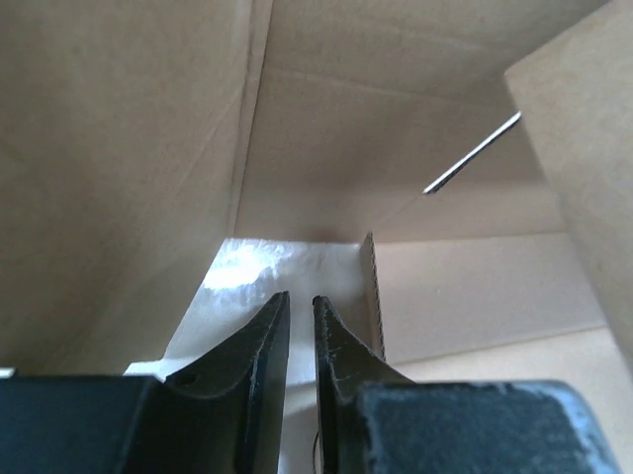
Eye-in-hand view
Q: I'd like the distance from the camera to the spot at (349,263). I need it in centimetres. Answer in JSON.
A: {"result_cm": 19.0}
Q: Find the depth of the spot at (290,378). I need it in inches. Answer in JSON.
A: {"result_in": 6.7}
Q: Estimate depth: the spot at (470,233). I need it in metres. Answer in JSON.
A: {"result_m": 0.206}
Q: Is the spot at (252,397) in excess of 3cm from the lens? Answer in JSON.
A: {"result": true}
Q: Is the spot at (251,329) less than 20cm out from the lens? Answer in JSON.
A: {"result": true}
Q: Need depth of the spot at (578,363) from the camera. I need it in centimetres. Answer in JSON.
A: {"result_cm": 22.0}
